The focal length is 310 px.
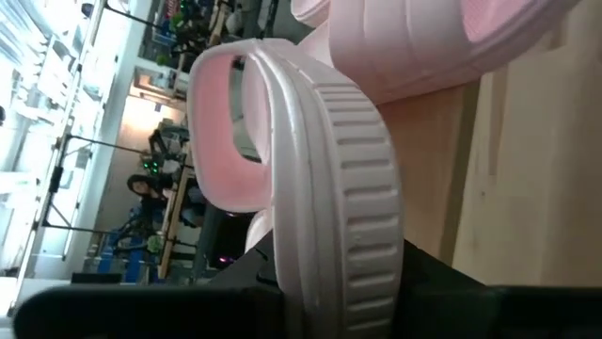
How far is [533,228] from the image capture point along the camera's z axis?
0.249 meters

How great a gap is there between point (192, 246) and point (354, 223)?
3124mm

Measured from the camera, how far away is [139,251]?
279.1 centimetres

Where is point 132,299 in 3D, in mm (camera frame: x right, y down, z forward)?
(-20, 15, 35)

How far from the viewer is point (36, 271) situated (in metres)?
3.445

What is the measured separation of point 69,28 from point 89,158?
5.228 feet

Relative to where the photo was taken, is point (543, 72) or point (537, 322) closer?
point (537, 322)

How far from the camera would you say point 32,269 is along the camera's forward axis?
343.7cm

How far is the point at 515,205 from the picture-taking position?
0.871 ft

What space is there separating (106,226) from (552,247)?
14.174 ft

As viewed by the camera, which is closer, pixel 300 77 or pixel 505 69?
pixel 300 77

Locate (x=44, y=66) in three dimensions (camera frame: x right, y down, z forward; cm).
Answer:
(-305.5, -125.2, 356.3)

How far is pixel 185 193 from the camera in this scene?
2761 millimetres

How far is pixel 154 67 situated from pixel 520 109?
447.0cm

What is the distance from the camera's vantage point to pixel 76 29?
3679 millimetres

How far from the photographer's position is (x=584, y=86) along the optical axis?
24.0 cm

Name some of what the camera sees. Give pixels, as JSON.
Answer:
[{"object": "ribbed band", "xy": [353, 264]}]

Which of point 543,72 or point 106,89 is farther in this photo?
point 106,89
